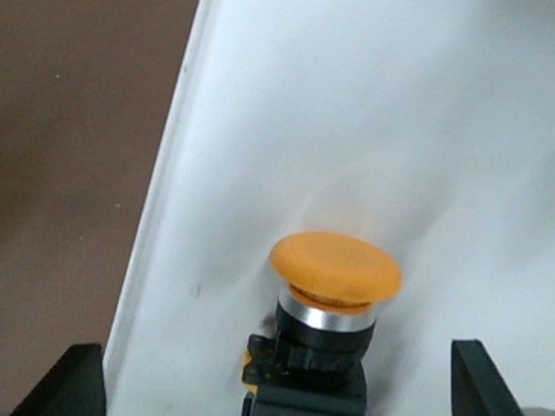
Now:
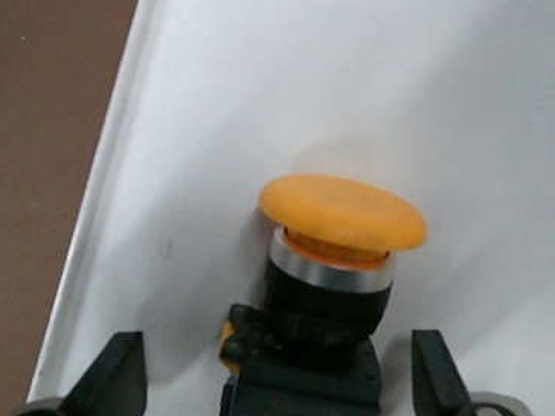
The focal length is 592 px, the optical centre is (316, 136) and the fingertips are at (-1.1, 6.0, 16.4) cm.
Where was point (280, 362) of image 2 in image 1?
[287, 384]
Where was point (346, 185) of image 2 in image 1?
[340, 240]
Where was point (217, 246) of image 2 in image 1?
[237, 286]
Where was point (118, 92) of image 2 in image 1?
[157, 170]
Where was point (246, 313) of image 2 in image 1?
[261, 342]
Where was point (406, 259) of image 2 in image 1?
[390, 297]
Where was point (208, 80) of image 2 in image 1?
[228, 155]
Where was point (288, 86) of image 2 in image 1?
[293, 158]
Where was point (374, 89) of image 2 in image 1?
[362, 158]
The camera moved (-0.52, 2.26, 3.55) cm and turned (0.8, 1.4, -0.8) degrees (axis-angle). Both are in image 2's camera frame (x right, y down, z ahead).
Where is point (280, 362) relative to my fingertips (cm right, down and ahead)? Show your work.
Match in image 1: (287, 384)
Lens distortion: small
Corrected for the turn = (287, 384) rotated by (-0.8, -1.4, 0.8) degrees = (269, 394)
Disparity in y = 394 - 362 = 32 px
Pixels from centre = 394 - 136 = 258 px
Depth = (focal length · move down - pixels from centre · move ahead) / disparity = (592 · 2.26 - 258 · 3.55) / 32 = (1337.92 - 915.9) / 32 = 422.02 / 32 = 13.2 cm
Right of the camera = (x - centre x) · depth / focal length = (280 - 316) · 13.2 / 592 = -0.8 cm
Down from the camera = (y - centre y) · depth / focal length = (362 - 136) · 13.2 / 592 = 5.0 cm
From the fingertips = (right, down, depth) - fingertips = (-0.8, 5.0, 13.2) - (-1.1, 6.0, 16.4) = (0.3, -1.0, -3.2) cm
If I closed now, would that point be between the fingertips? maybe
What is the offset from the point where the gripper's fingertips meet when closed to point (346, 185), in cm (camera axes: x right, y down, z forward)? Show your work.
Match in image 1: (340, 240)
Lens distortion: small
Corrected for the turn = (340, 240) rotated by (-0.8, -1.4, 0.8) degrees = (324, 249)
Disparity in y = 249 - 185 = 64 px
Pixels from centre = 249 - 136 = 113 px
Depth = (focal length · move down - pixels from centre · move ahead) / disparity = (592 · 2.26 - 113 · 3.55) / 64 = (1337.92 - 401.15) / 64 = 936.77 / 64 = 14.6 cm
Right of the camera = (x - centre x) · depth / focal length = (346 - 316) · 14.6 / 592 = 0.7 cm
Down from the camera = (y - centre y) · depth / focal length = (185 - 136) · 14.6 / 592 = 1.2 cm
From the fingertips = (right, down, depth) - fingertips = (0.7, 1.2, 14.6) - (-1.1, 6.0, 16.4) = (1.8, -4.8, -1.8) cm
If I closed now, would that point be between the fingertips? no
